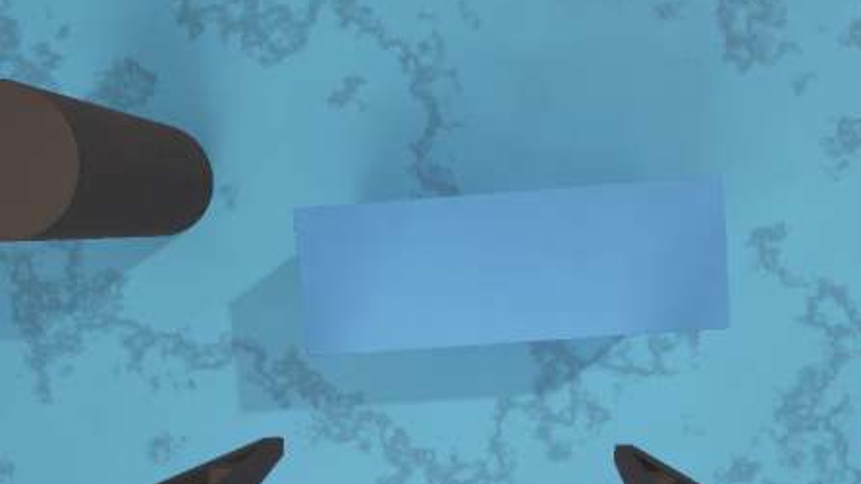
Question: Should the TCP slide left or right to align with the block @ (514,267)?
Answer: The side of the gripper that the block @ (514,267) is on is the right.

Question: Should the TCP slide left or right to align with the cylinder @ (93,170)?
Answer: The side of the gripper that the cylinder @ (93,170) is on is the left.

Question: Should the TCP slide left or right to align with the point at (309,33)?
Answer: The side of the gripper that the point at (309,33) is on is the left.

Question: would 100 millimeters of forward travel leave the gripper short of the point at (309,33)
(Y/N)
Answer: N

